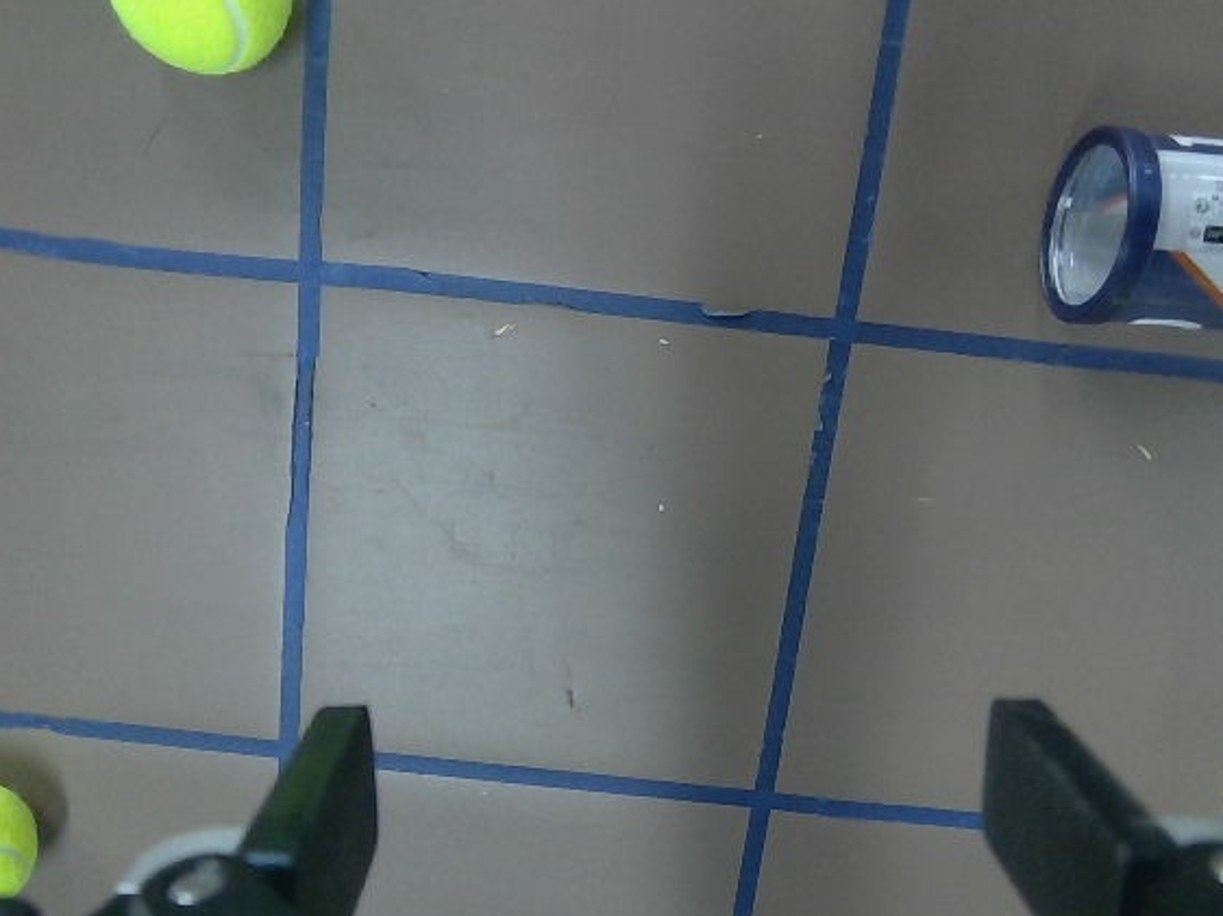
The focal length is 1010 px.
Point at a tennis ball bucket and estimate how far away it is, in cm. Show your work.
Location: (1165, 223)
Edge pixels: (1159, 324), (1171, 135)
Apparent size = √((1171 - 1159)² + (324 - 135)²) = 189 px
Physical size ≈ 7.3 cm
Distance from the camera = focal length × physical size / apparent size = 1010 × 7.3 / 189 = 39.0 cm
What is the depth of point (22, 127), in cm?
44.3
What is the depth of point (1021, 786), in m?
0.128
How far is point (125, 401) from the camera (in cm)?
46.7
